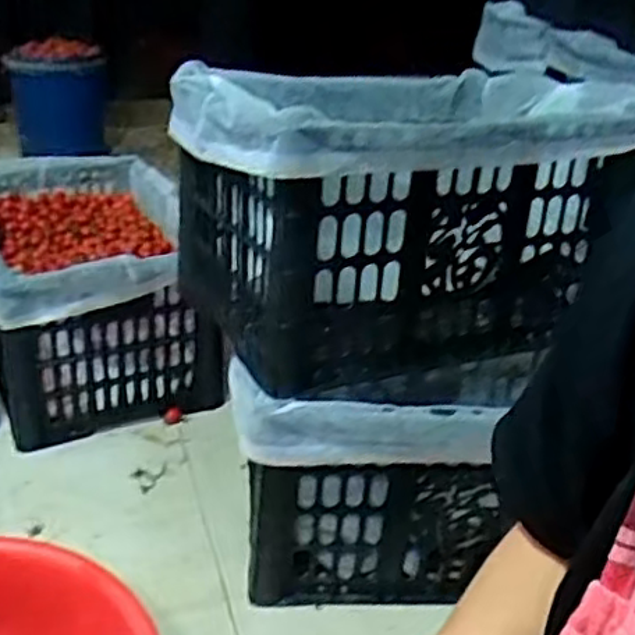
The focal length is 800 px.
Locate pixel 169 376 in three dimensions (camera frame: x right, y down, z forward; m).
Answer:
(-0.230, 0.092, 1.226)

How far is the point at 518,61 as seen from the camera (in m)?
1.601

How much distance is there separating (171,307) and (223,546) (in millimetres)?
351

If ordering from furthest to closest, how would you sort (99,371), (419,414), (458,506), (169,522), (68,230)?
(68,230)
(99,371)
(169,522)
(458,506)
(419,414)

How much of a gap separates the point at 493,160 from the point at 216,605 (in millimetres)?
586

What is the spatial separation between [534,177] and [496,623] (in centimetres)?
61.2

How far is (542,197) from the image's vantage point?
885mm

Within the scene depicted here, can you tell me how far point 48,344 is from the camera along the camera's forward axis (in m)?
1.109

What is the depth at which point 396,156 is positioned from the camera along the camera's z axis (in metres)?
0.763

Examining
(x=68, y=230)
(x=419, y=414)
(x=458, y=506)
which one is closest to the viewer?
(x=419, y=414)

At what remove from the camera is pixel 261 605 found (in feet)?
3.071

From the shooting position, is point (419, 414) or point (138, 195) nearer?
point (419, 414)

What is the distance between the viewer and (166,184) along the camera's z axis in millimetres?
1358

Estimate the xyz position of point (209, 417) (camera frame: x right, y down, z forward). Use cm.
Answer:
(-17.2, 15.8, 126.0)

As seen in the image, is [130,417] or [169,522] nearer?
[169,522]

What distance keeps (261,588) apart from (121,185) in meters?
0.814

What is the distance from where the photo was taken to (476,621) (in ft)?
1.126

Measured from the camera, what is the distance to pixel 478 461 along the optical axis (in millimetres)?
856

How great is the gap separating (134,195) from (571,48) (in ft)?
2.606

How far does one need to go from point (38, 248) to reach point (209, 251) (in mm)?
462

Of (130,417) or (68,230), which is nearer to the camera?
(130,417)

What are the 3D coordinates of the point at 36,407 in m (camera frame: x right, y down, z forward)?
(-0.409, 0.131, 1.145)

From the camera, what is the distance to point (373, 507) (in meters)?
0.902
